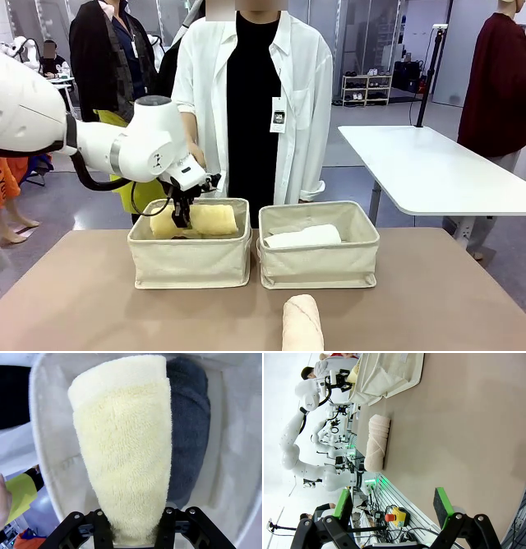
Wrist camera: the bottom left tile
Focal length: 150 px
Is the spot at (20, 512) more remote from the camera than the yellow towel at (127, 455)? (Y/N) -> Y
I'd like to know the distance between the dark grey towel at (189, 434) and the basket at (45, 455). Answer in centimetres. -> 15.9
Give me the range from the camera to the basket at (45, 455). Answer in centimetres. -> 14.7
